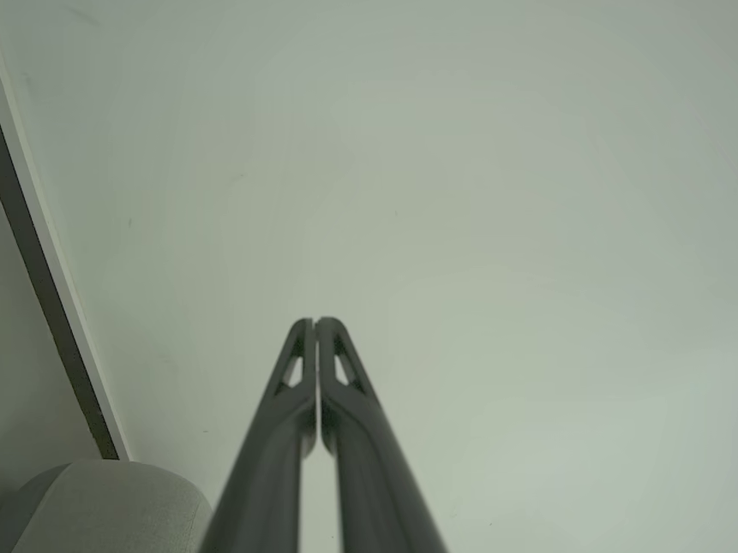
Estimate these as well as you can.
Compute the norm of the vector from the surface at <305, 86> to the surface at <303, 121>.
approx. 4.4cm
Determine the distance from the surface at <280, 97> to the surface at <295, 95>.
approx. 2.0cm
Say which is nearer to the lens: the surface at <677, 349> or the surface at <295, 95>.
the surface at <295, 95>
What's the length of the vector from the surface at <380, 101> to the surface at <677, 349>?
approx. 69.7cm
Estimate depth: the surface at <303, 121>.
approx. 58.2cm
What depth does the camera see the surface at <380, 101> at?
approx. 58.1cm
